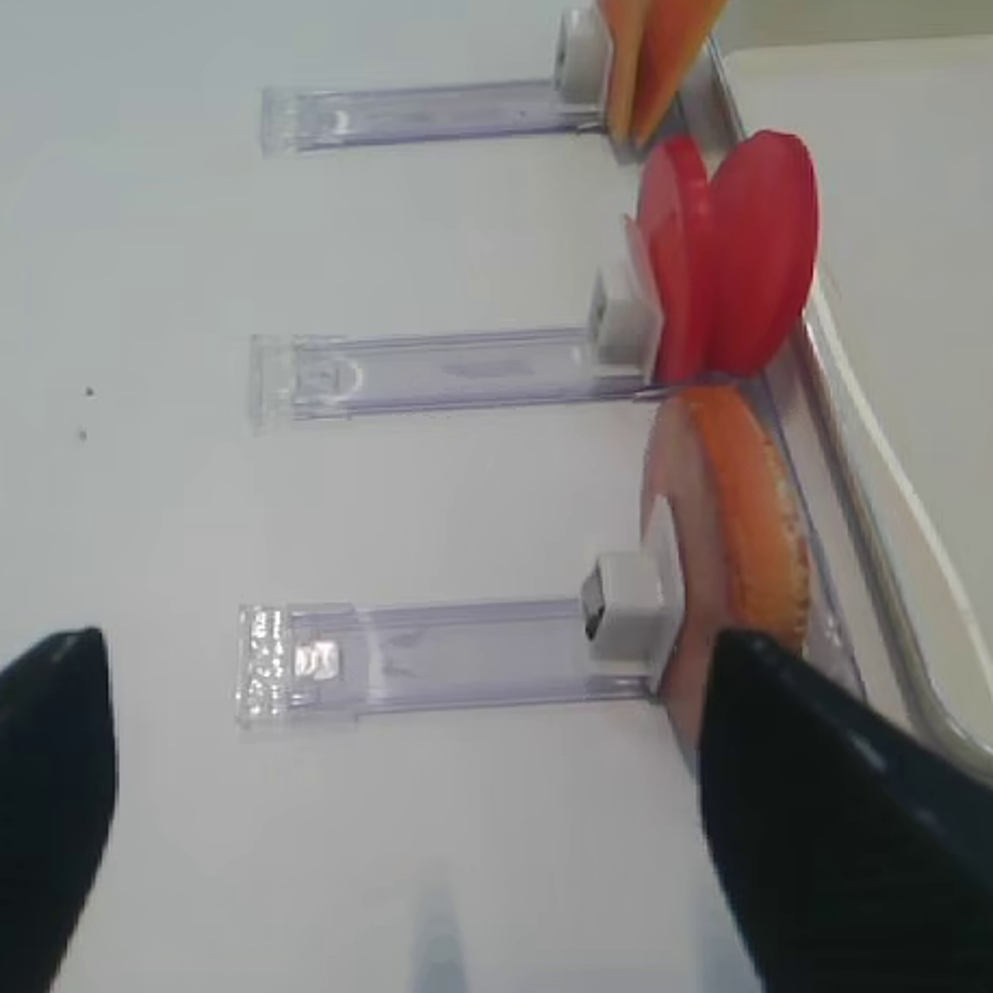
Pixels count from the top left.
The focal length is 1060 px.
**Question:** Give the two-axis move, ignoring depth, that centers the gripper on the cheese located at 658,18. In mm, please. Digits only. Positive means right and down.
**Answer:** [107, -65]

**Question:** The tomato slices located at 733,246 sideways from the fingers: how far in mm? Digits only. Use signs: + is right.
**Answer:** 109

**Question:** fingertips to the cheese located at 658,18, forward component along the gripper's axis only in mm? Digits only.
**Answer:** 357

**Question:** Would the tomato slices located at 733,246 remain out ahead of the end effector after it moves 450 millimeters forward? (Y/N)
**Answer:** N

